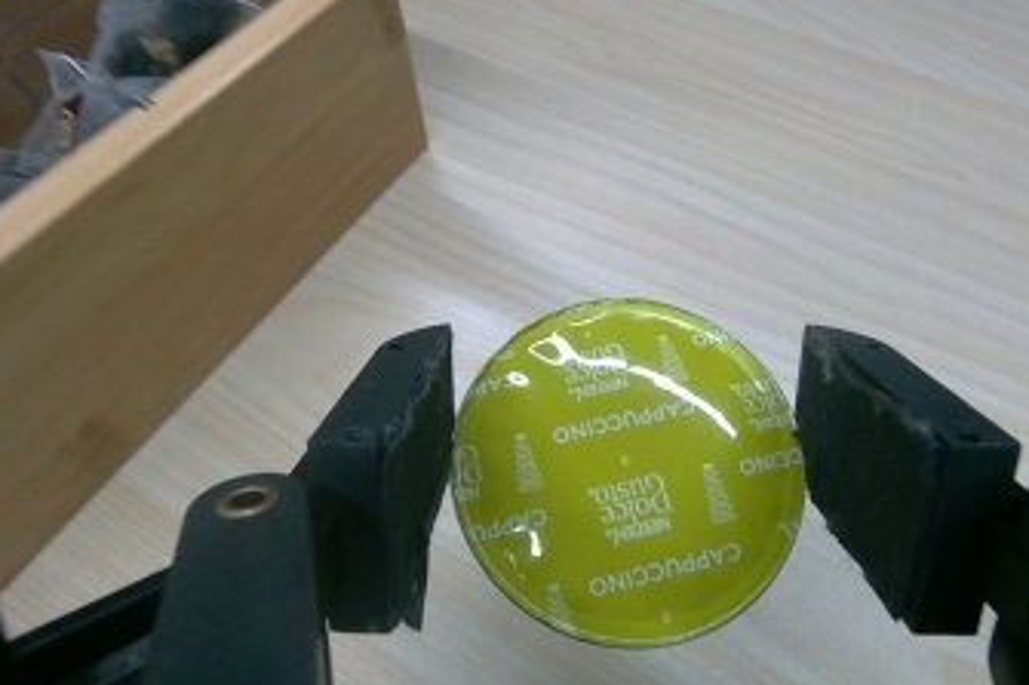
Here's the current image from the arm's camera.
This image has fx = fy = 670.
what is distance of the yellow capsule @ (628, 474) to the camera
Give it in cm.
around 8.0 centimeters

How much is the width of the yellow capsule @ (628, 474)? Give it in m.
around 0.043 meters

